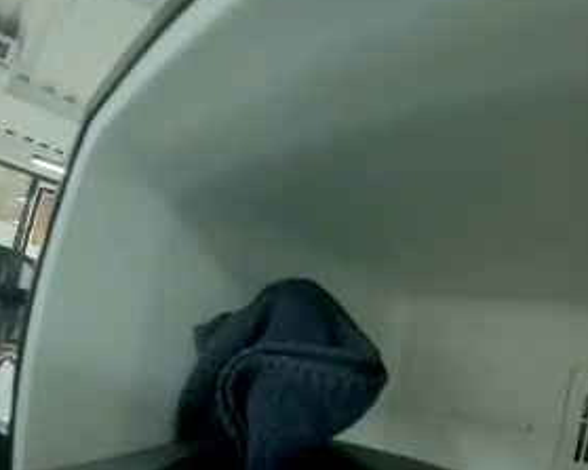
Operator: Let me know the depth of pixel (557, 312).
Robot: about 5.9 inches
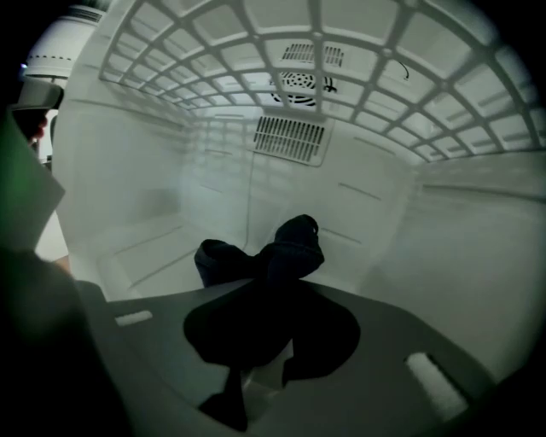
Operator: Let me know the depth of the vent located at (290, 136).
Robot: about 5.9 inches
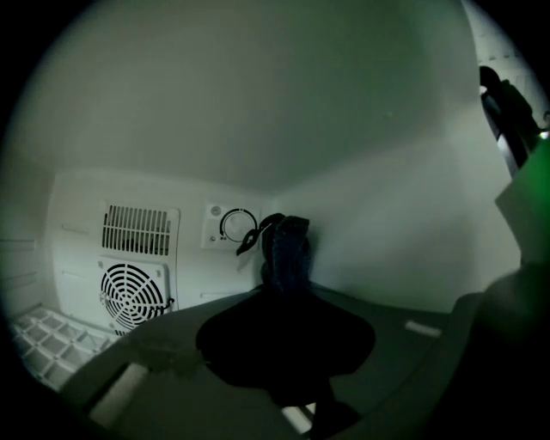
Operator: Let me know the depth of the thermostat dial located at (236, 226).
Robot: about 5.8 inches
